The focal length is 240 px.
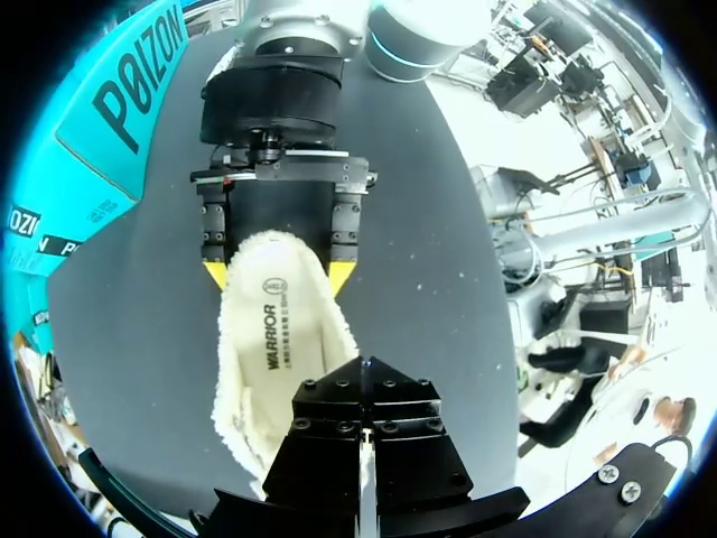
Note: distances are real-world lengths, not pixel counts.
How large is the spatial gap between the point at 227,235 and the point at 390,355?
17.3 cm

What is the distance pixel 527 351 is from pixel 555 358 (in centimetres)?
20.4

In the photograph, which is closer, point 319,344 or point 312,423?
point 312,423

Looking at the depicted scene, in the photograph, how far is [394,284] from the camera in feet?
0.717

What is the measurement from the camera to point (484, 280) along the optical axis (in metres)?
0.248

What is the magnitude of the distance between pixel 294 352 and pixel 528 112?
241.9 centimetres

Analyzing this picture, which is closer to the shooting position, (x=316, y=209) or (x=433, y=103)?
(x=316, y=209)

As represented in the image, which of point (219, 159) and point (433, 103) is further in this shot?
point (433, 103)

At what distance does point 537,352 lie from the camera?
3.720 feet

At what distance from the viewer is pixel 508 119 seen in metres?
1.392

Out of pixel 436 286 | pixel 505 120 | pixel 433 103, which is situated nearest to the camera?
pixel 436 286

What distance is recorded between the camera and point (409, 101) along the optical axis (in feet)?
0.838

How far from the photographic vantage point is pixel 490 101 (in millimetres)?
1362

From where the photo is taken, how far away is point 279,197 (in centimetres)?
19.9

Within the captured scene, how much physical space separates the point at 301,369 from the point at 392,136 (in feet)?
0.834

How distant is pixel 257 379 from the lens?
149 mm

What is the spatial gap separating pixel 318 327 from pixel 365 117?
235 millimetres

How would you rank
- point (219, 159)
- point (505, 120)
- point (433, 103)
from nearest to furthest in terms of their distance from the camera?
1. point (219, 159)
2. point (433, 103)
3. point (505, 120)

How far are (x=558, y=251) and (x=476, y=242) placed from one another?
32.38 inches

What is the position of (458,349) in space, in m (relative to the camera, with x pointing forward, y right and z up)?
(0.231, 0.101, -0.079)

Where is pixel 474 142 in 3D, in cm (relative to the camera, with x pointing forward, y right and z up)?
(120.8, 69.6, 83.1)

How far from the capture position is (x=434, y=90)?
119.2cm

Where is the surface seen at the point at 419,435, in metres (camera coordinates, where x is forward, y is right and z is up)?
(0.061, 0.018, -0.051)
